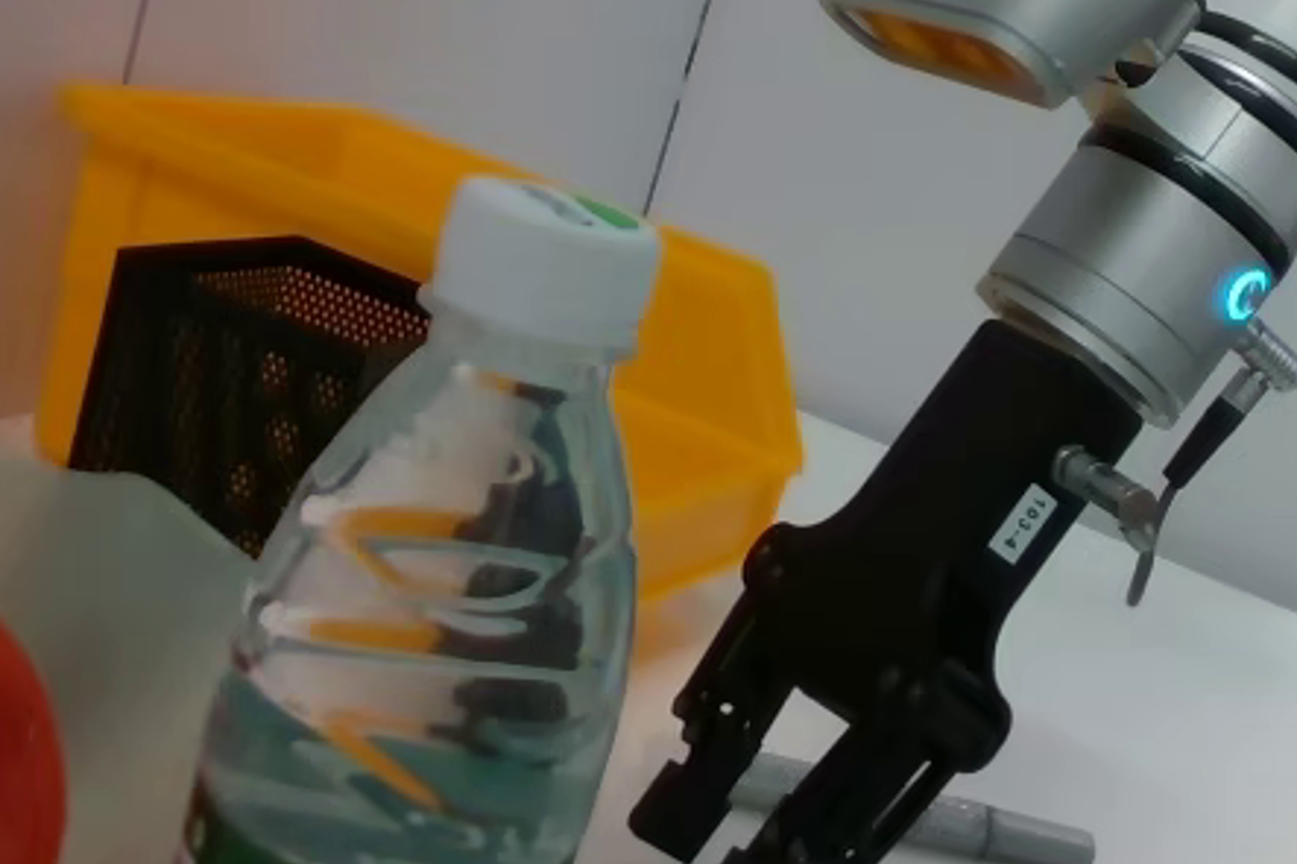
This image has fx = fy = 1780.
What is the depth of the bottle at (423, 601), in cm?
25.6
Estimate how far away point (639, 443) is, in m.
0.611
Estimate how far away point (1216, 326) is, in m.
0.433
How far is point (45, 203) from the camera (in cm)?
58.2
